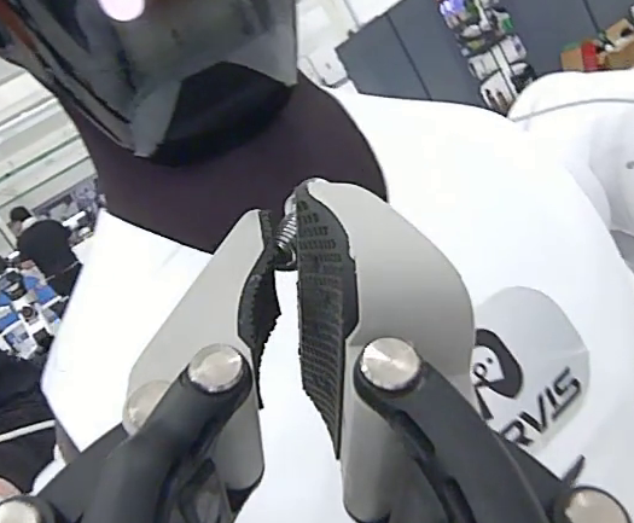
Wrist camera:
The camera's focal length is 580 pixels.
Input: Less than 0.1 metres between the lens and the point at (69, 518)? Write 1 for yes and 0 for no.
Output: 1
Input: Tell me the distance from the viewpoint to the point at (626, 476). Roughly is fine.
Output: 0.28 metres
Input: Determine whether the point at (391, 292) is positioned at a distance of less than 0.05 metres from the camera. Write 1 for yes and 0 for no.
Output: 0
Input: Estimate the distance between the camera and the point at (123, 338). Roughly is fine.
Output: 0.27 metres
Input: Of the point at (395, 32) and the point at (469, 145), which lies nearer to the camera?
Output: The point at (469, 145)
